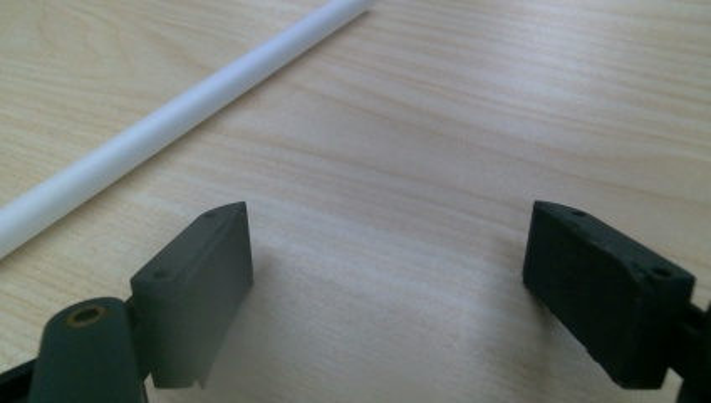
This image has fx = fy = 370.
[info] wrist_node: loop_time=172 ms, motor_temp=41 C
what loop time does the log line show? 172 ms
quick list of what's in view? a white rod, two gripper fingers, a wood-grain surface
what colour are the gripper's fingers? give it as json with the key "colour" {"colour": "black"}
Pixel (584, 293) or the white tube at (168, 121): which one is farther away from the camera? white tube at (168, 121)
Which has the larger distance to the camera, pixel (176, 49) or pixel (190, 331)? pixel (176, 49)
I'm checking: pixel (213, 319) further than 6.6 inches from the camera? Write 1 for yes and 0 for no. 0
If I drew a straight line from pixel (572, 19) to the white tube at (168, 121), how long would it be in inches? 6.8
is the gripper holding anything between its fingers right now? no, there's nothing between the fingers.
